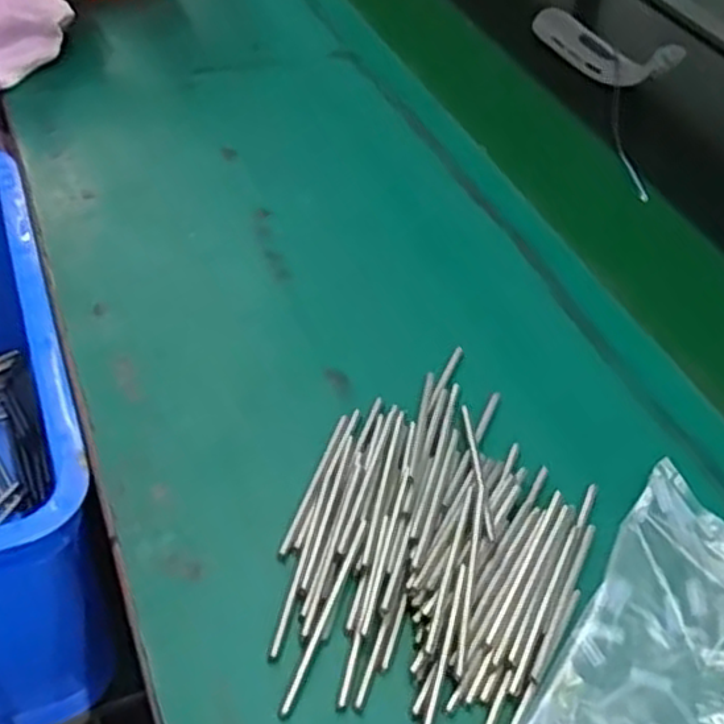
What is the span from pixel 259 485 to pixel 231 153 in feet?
1.144

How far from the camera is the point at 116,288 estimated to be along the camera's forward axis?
2.060 ft

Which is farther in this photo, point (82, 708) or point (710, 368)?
point (710, 368)

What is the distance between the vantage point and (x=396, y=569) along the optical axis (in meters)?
0.471

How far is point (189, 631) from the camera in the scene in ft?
1.484

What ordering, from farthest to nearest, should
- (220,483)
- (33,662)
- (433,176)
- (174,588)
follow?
1. (433,176)
2. (33,662)
3. (220,483)
4. (174,588)

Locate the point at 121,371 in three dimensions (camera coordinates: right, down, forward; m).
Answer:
(-0.157, 0.006, 0.578)

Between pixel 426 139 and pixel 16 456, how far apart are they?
47.7cm

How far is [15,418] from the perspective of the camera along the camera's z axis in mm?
843

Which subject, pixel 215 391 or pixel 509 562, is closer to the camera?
pixel 509 562

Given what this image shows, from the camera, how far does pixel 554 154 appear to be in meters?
0.833

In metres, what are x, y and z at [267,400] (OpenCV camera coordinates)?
(-0.061, 0.024, 0.566)

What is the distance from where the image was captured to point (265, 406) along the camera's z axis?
0.563 meters

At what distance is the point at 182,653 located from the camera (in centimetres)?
44.3

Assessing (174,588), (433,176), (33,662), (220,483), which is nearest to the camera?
(174,588)

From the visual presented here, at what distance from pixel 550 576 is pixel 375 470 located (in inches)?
4.55

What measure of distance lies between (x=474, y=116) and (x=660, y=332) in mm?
295

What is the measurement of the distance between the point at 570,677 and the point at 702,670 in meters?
0.069

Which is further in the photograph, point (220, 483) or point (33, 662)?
point (33, 662)

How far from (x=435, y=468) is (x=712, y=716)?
0.191 meters

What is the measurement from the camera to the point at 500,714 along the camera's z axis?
0.430m

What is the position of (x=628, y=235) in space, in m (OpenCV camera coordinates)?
(0.241, -0.115, 0.772)

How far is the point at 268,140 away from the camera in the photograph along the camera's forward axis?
0.756 metres
